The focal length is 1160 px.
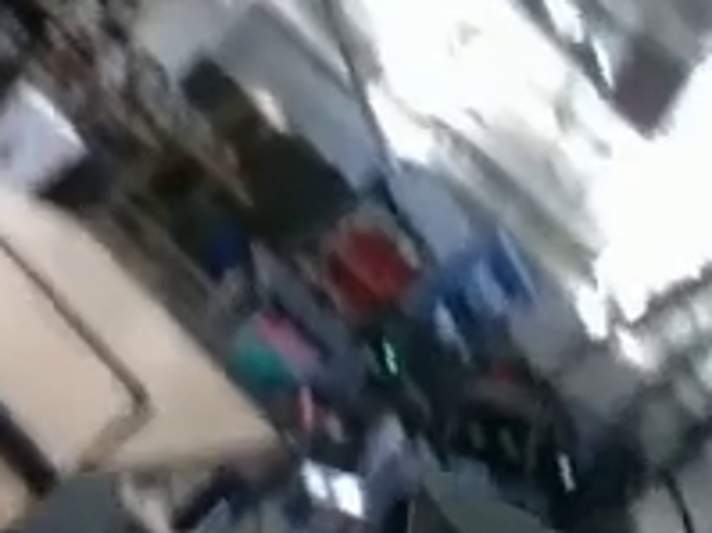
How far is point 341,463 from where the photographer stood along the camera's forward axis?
2.153ft

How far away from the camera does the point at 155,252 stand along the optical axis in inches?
201.51

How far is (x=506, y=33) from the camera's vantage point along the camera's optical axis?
4.97m

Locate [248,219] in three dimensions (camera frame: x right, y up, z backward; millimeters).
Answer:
(-487, 201, -5123)

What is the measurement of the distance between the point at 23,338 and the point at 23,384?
0.05 m

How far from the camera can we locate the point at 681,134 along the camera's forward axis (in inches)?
192.88

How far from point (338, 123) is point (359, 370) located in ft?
10.28

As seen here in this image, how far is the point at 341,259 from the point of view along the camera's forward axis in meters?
5.08

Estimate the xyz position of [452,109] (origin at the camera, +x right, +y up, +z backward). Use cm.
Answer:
(38.2, 65.4, -502.4)

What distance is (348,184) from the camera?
16.729 feet

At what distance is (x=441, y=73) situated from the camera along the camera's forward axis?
5010mm

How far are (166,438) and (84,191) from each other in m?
4.82

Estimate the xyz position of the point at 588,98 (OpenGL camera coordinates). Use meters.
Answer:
(0.923, 0.680, -4.976)

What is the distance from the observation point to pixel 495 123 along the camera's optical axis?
16.455ft

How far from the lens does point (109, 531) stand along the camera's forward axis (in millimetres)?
86
